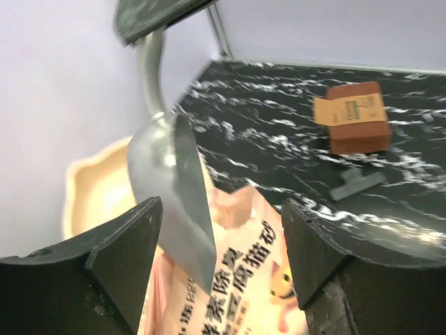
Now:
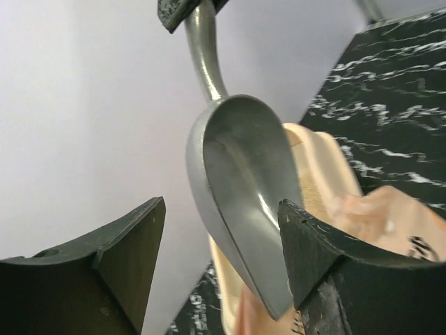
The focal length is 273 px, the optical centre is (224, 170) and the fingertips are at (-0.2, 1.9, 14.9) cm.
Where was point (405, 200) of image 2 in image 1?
[258, 196]
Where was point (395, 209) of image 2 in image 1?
[254, 202]
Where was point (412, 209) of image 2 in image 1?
[262, 203]
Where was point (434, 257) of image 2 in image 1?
[275, 235]
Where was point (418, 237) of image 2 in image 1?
[265, 221]
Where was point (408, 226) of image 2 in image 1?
[261, 214]
